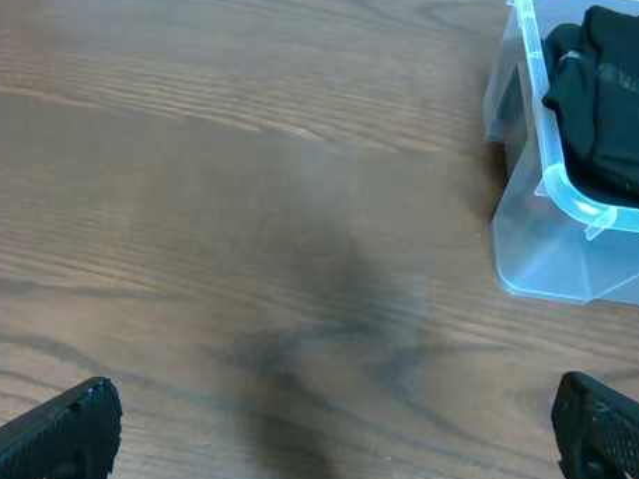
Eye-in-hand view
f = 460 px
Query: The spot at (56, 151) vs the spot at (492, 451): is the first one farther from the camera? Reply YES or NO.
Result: YES.
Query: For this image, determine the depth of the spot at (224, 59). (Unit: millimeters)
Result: Roughly 497 mm.
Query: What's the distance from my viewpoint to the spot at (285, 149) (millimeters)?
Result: Roughly 433 mm.
